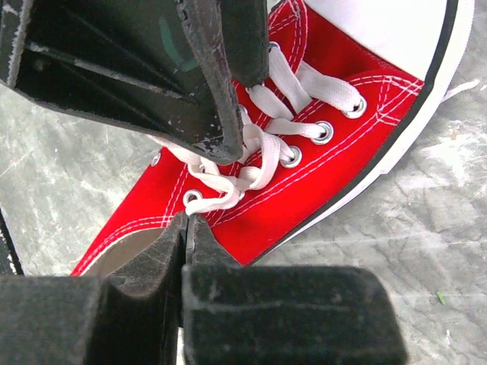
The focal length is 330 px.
How far off is the shoe at (302, 189) from the hand's fingertips? Give it in cm. About 5.1 centimeters.
